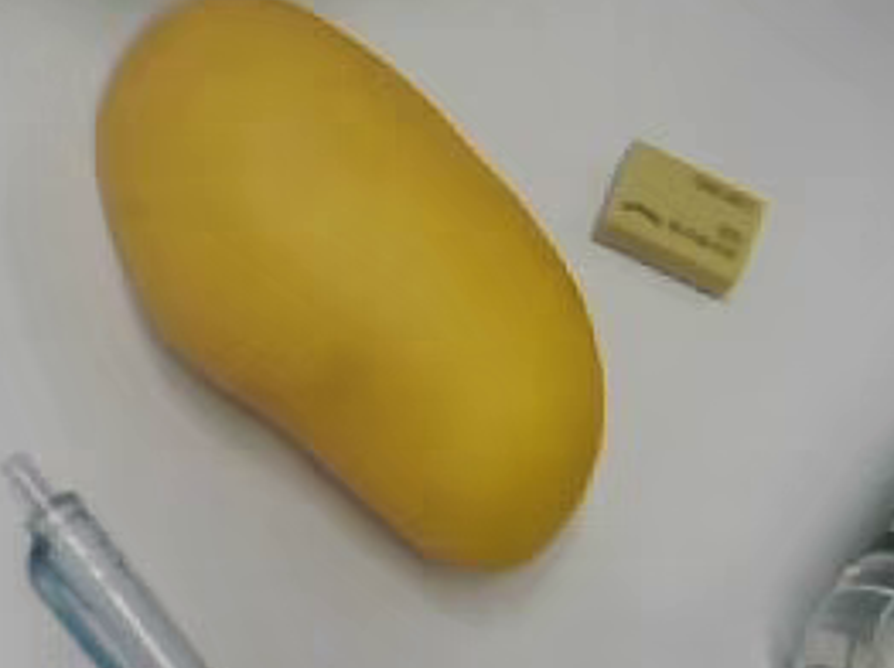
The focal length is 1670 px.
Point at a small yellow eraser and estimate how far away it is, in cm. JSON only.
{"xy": [677, 219], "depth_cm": 35.2}
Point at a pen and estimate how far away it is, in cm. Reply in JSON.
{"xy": [121, 628], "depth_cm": 30.2}
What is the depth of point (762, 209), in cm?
35.9
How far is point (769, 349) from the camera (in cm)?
36.4
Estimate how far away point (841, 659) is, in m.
0.32
